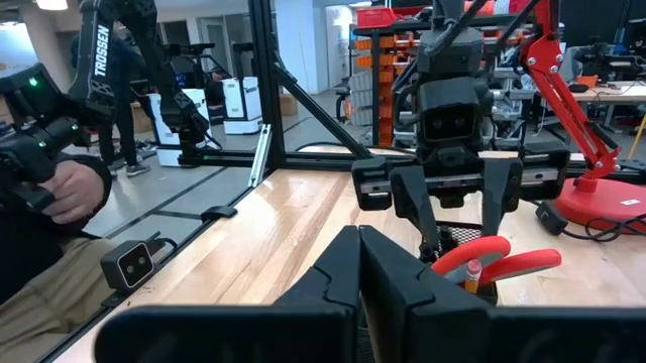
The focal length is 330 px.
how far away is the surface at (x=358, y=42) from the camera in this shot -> 2.65m.
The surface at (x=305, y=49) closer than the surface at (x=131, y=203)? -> No.
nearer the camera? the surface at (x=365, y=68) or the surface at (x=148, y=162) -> The surface at (x=365, y=68).
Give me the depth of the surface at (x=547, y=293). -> 0.35m.
